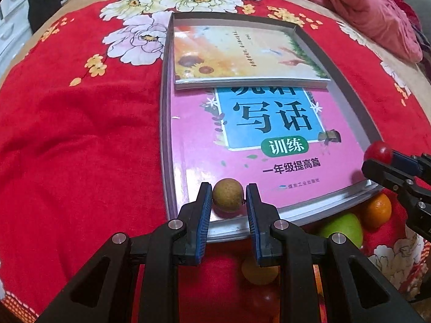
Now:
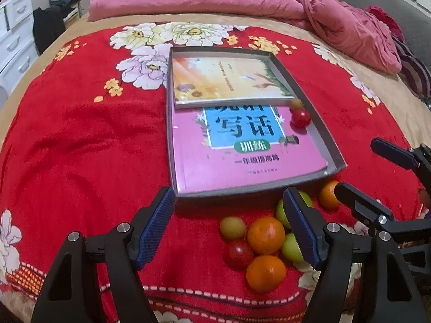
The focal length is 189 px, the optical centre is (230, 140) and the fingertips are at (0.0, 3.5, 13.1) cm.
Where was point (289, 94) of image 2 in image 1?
[324, 75]
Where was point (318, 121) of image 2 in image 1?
[361, 111]
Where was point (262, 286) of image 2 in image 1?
out of view
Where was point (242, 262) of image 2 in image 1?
[271, 311]
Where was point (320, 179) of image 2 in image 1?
[372, 196]
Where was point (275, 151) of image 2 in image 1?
[315, 153]
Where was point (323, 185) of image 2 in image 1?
[371, 200]
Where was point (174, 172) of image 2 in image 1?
[172, 188]
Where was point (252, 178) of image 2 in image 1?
[288, 195]
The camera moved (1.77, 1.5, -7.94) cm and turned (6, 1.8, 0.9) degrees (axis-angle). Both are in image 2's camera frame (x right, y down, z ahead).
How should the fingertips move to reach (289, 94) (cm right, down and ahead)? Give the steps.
In image 1: (324, 75)
Lens distortion: too large to triangulate
Depth by eye ≈ 32.6 cm
Right of the camera ≈ 10.8 cm
Down from the camera ≈ -8.5 cm
Offset = (right, down, depth) - fingertips = (10.8, -8.5, 32.6) - (0.0, 3.5, 13.1) = (10.8, -12.0, 19.5) cm
If I closed now, would that point be between the fingertips? no
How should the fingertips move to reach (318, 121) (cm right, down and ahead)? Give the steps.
In image 1: (361, 111)
Lens distortion: too large to triangulate
Depth by eye ≈ 28.1 cm
Right of the camera ≈ 14.2 cm
Down from the camera ≈ -3.0 cm
Offset = (right, down, depth) - fingertips = (14.2, -3.0, 28.1) - (0.0, 3.5, 13.1) = (14.2, -6.5, 15.0) cm
If I closed now, would that point be between the fingertips? no
